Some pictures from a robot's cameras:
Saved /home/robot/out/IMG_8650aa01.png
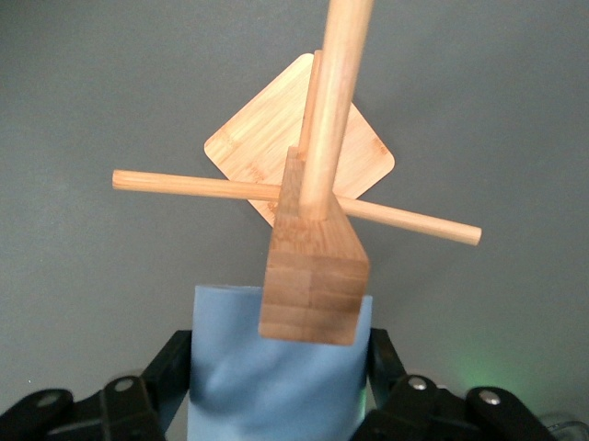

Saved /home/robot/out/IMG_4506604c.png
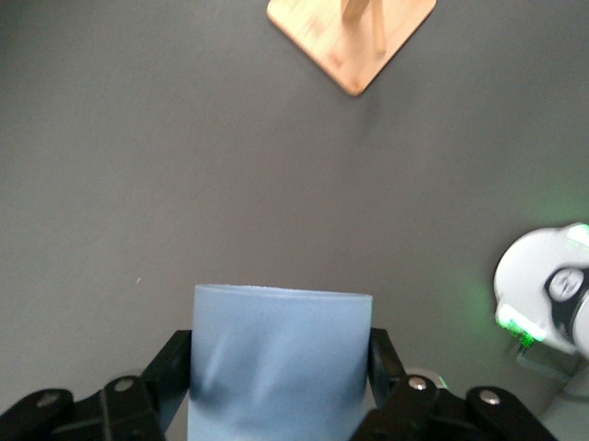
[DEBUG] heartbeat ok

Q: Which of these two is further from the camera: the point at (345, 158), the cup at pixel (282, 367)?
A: point at (345, 158)
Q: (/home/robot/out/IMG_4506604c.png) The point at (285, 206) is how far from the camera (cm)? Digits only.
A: 51.8
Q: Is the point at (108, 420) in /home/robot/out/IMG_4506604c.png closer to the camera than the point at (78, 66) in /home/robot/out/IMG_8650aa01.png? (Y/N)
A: Y
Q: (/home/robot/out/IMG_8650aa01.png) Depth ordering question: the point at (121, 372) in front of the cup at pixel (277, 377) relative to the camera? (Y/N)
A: N
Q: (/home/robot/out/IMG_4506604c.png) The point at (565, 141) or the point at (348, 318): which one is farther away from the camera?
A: point at (565, 141)
